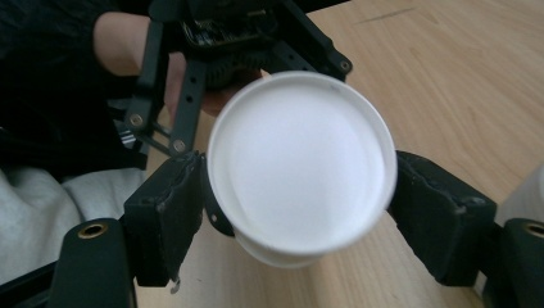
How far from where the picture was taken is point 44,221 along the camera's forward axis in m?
0.253

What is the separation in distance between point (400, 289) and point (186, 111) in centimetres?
18.7

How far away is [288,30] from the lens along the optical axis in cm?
17.1

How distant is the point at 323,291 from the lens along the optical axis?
0.672ft

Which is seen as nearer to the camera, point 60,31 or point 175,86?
point 175,86

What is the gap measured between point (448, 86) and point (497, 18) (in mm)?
146

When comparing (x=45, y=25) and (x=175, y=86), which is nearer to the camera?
(x=175, y=86)

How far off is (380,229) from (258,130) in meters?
0.179

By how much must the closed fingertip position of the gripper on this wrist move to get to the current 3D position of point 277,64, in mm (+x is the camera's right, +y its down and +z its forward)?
(-5, -58, 51)

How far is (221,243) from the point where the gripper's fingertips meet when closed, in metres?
0.160

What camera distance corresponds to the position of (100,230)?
0.065 meters

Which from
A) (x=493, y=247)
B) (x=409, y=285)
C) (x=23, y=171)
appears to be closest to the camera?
(x=493, y=247)

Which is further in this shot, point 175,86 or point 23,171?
point 23,171

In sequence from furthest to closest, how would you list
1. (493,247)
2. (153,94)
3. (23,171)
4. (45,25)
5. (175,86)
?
1. (23,171)
2. (45,25)
3. (175,86)
4. (153,94)
5. (493,247)

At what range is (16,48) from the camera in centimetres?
23.5

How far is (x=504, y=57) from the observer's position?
1.012ft

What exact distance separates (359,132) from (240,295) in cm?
18.1

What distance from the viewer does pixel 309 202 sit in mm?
82

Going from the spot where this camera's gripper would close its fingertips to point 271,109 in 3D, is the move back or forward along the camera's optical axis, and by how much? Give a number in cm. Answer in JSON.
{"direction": "back", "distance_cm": 2.5}

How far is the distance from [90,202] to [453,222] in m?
0.334

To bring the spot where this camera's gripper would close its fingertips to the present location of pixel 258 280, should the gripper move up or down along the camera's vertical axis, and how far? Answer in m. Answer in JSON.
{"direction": "down", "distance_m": 0.093}

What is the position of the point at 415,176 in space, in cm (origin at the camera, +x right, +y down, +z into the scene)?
(4.2, 0.7, 8.0)

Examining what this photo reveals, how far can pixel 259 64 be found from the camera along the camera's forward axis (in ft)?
0.539

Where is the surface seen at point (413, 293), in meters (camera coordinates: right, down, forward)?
(0.099, 0.097, 0.193)

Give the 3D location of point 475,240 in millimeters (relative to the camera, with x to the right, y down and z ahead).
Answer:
(49, 21, 66)

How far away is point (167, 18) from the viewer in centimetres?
14.3

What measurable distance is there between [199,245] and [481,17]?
43.8 centimetres
